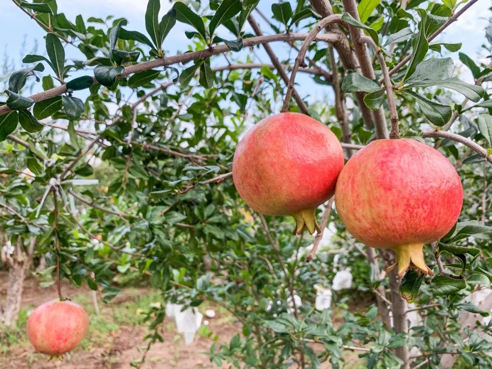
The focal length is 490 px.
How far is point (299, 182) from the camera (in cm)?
36.5
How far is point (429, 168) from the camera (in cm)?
33.6
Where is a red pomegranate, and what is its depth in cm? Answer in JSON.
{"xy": [399, 198], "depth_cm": 32.9}
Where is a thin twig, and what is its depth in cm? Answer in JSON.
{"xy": [386, 85], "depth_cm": 35.5}
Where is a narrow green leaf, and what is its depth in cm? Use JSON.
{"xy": [418, 46], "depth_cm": 34.6}
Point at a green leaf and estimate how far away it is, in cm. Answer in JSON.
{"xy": [456, 86], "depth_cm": 37.2}
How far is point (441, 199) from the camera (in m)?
0.334
